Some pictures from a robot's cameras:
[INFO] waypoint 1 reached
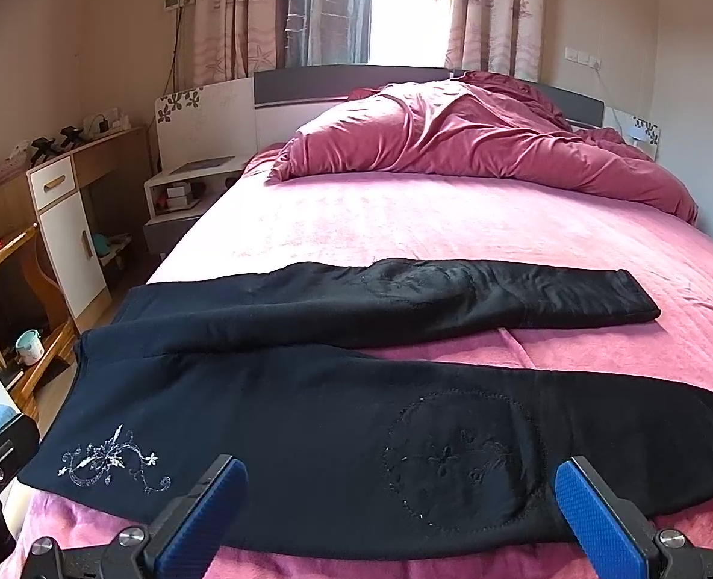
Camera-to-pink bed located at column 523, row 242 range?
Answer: 654mm
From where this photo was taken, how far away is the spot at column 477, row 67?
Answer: 1621mm
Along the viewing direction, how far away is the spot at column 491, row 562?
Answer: 197mm
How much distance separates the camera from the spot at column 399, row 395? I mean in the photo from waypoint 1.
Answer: 320mm
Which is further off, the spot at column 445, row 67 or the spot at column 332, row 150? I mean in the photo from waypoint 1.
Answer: the spot at column 445, row 67
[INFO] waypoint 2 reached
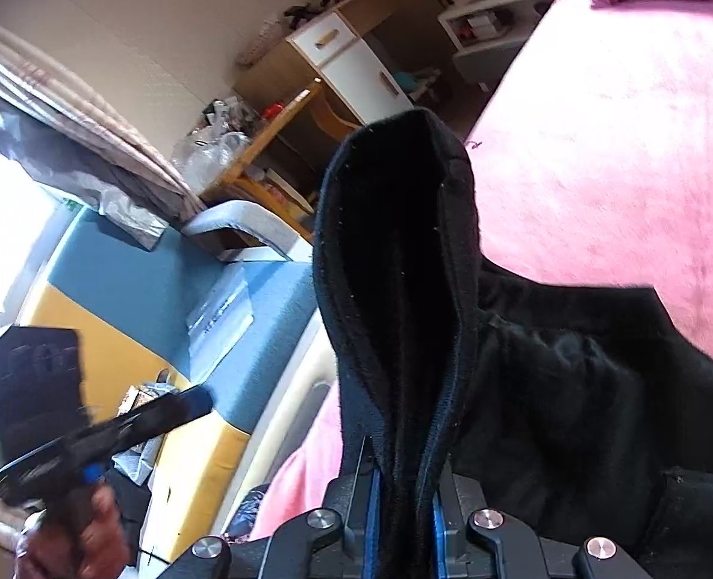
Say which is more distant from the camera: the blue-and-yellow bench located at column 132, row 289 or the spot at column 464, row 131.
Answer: the spot at column 464, row 131
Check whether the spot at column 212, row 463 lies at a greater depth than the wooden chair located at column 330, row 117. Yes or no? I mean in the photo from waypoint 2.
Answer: no
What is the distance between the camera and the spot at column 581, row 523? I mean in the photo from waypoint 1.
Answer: 79mm
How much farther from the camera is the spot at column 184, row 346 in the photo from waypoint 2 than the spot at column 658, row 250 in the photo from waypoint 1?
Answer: 503mm
